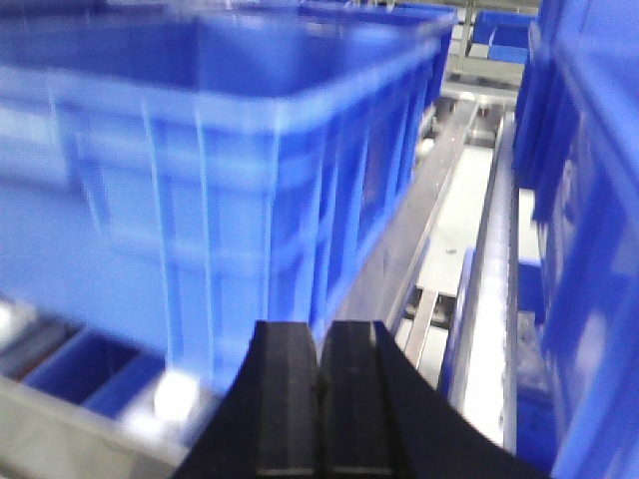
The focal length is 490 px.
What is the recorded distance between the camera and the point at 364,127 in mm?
357

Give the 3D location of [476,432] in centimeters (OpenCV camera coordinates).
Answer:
(2.4, 3.2, 7.6)

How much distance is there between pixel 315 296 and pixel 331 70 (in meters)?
0.359

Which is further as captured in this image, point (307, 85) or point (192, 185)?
point (307, 85)

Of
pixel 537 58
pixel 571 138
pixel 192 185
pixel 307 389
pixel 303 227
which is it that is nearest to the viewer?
pixel 307 389

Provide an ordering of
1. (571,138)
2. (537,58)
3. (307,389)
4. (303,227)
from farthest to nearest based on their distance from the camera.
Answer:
(537,58), (571,138), (303,227), (307,389)

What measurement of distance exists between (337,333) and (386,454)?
35 mm

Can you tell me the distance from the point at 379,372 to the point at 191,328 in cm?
22.1

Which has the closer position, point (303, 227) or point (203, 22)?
point (303, 227)

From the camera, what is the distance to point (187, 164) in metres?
0.237

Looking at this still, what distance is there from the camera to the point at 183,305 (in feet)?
0.945

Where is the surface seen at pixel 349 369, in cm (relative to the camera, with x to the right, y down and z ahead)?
(0.6, 2.8, 9.6)

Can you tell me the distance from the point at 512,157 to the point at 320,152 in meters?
0.512

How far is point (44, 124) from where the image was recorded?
250 millimetres

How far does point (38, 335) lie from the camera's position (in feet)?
1.235

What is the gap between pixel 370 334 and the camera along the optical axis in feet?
0.356

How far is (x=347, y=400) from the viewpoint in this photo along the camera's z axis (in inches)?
3.48

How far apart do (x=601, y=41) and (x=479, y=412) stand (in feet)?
1.411

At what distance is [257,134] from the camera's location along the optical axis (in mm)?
220

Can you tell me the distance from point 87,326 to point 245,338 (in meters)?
0.126

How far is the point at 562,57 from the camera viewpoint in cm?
47.2

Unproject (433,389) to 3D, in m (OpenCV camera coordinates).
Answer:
(0.020, 0.029, 0.088)

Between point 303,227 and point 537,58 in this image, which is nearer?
point 303,227
